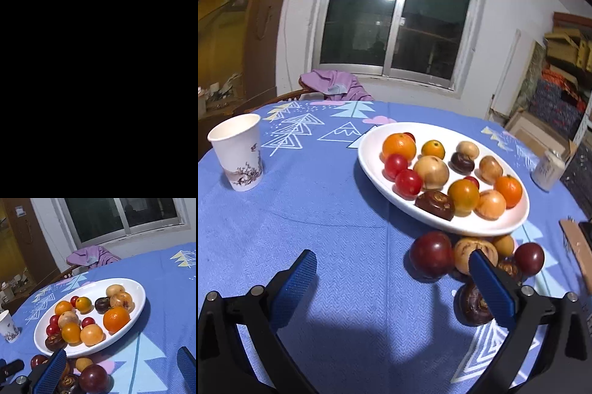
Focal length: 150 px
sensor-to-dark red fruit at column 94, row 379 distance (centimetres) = 16.1
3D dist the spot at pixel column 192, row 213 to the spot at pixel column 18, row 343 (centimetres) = 148.3
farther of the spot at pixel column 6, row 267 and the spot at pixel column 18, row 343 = spot at pixel column 6, row 267
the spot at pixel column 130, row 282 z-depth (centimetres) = 34.1
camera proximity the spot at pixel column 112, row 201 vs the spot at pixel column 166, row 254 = spot at pixel column 166, row 254
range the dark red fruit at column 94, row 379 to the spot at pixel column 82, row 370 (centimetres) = 4.1
